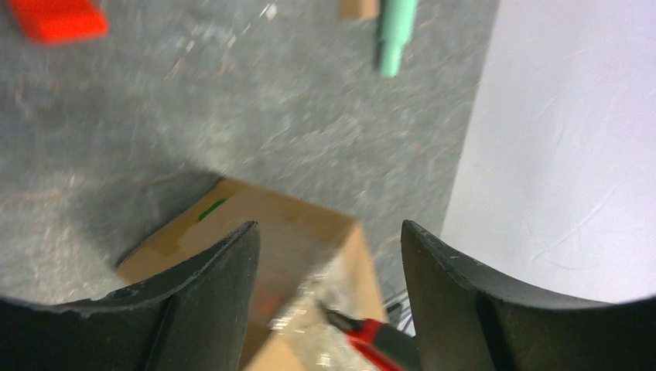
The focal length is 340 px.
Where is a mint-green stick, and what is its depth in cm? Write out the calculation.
Position in the image: (401, 35)
Opposite edges: (380, 35), (409, 40)
Span in the image = √((409 - 380)² + (40 - 35)²) = 29 px
Real span ≈ 3.1 cm
Distance from the camera = focal length × real span / span in the image = 340 × 3.1 / 29 = 36.3 cm
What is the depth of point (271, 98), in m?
0.27
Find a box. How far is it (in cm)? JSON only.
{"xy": [315, 267], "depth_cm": 16.1}
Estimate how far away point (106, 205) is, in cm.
18.8
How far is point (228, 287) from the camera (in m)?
0.10
